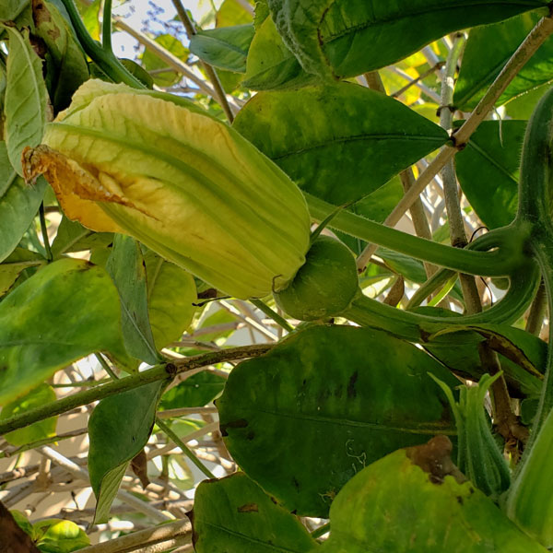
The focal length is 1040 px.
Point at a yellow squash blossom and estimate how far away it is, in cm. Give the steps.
Location: (175, 185)
Opposite edges: (53, 122), (302, 254)
Size in the image = √((302 - 53)² + (254 - 122)²) = 282 px
Actual size ≈ 10.4 cm
Distance = focal length × actual size / size in the image = 1040 × 10.4 / 282 = 38.4 cm
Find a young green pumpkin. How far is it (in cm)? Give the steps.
Location: (321, 282)
Opposite edges: (294, 317), (347, 248)
Size in the image = √((347 - 294)² + (317 - 248)²) = 87 px
Actual size ≈ 3.6 cm
Distance = focal length × actual size / size in the image = 1040 × 3.6 / 87 = 43.0 cm
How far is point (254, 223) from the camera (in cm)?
39.4
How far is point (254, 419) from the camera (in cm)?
42.1
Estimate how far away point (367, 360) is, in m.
0.42
